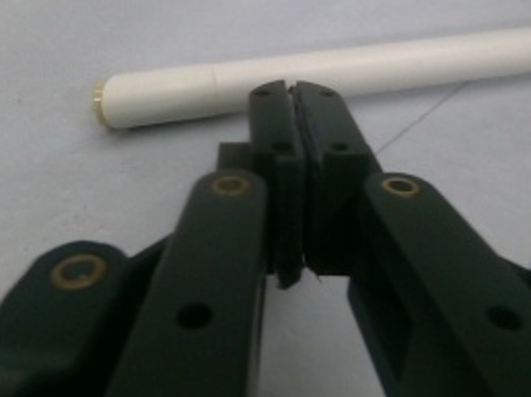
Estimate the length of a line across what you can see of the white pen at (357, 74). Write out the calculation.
Actual span ≈ 1.2 cm
Endpoints: (354, 49), (360, 93)
Span in the image = √((360 − 354)² + (93 − 49)²) = 44 px
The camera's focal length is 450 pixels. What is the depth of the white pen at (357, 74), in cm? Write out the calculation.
Distance from the camera = focal length × actual span ÷ span in the image = 450 × 1.2 ÷ 44 = 12.3 cm
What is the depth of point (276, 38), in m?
0.121
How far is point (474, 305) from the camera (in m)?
0.054
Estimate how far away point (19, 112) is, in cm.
10.7
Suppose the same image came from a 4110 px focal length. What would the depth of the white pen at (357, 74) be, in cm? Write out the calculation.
Distance from the camera = focal length × actual span ÷ span in the image = 4110 × 1.2 ÷ 44 = 112.1 cm
